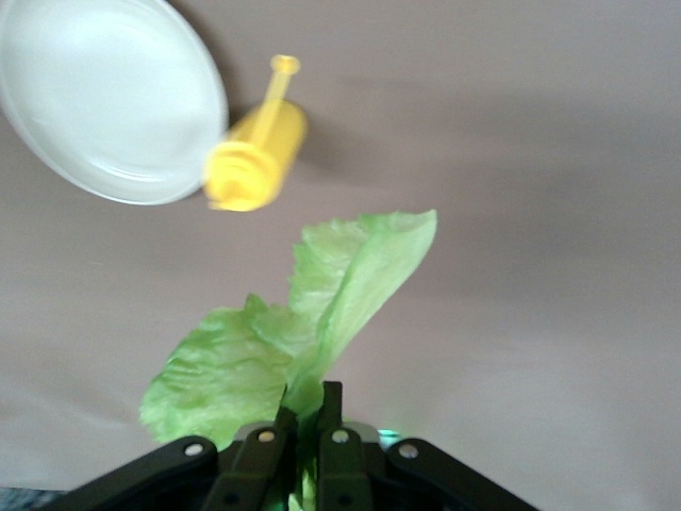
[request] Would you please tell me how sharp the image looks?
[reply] Somewhat blurry and soft
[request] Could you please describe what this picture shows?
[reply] A black gripper holds a green lettuce leaf above a pale surface, with a yellow squeeze bottle and a whitish plate nearby.
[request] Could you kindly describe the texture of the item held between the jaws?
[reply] It is crinkled and veined, with ruffled edges.
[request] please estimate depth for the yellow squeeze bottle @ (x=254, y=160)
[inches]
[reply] 10.6 inches
